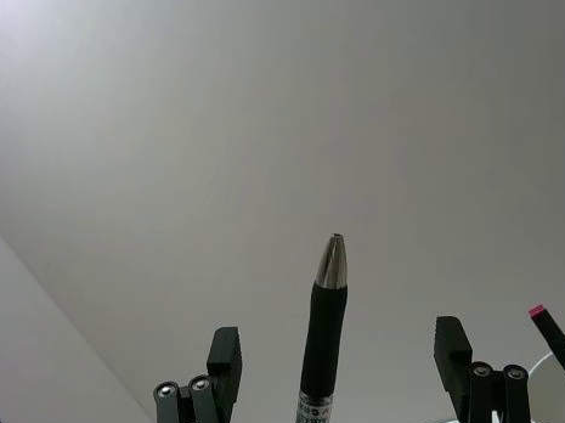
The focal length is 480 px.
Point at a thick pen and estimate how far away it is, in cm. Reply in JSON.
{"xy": [331, 291], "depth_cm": 14.3}
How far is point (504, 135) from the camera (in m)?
0.412
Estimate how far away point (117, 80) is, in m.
0.570
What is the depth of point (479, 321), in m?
0.497
